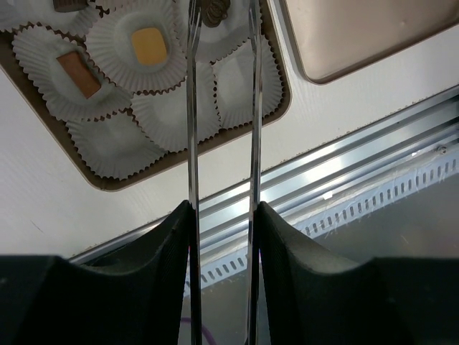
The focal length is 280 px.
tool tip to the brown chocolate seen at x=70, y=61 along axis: 12.6 cm
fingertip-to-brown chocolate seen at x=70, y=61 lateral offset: Left by 12.0 cm
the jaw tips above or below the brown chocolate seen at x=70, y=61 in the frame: Below
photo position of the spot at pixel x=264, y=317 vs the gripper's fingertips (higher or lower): Lower
